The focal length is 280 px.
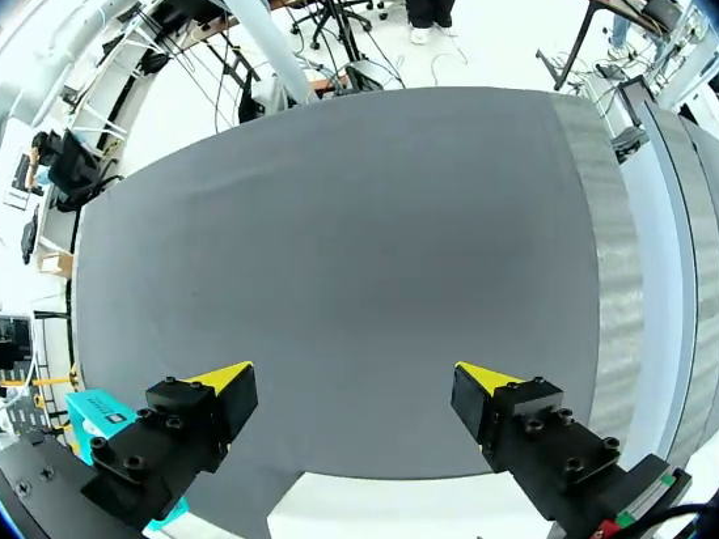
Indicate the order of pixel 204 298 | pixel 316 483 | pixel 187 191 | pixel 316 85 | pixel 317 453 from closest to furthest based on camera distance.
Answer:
1. pixel 316 483
2. pixel 317 453
3. pixel 204 298
4. pixel 187 191
5. pixel 316 85

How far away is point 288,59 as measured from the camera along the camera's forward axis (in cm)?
71.7

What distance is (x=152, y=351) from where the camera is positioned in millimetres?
481

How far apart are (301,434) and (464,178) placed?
0.480 metres

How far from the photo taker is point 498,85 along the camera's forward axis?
116.0 centimetres

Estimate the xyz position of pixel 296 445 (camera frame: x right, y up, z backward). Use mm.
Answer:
(-104, -295, -387)

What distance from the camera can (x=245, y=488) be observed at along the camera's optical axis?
396 mm

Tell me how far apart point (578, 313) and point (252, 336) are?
521 mm

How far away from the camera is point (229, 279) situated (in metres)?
0.448

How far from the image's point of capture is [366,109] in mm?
433

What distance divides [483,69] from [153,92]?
321.4 cm

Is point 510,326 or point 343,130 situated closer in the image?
point 510,326

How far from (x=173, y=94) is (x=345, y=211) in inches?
107.31

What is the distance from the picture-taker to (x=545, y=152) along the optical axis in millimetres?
356

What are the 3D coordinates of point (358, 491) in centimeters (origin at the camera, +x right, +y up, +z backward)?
(0.0, -33.6, -32.0)

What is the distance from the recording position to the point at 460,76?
121.0 cm

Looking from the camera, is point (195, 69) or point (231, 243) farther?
point (195, 69)

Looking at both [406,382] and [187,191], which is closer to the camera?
[406,382]

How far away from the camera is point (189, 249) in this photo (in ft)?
1.575

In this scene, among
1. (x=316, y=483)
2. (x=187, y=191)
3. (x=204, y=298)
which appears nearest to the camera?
(x=316, y=483)

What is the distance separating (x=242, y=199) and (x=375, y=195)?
24.3cm

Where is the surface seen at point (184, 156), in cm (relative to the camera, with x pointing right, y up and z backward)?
(-42.1, 27.0, -52.6)

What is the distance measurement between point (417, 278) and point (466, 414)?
293 millimetres
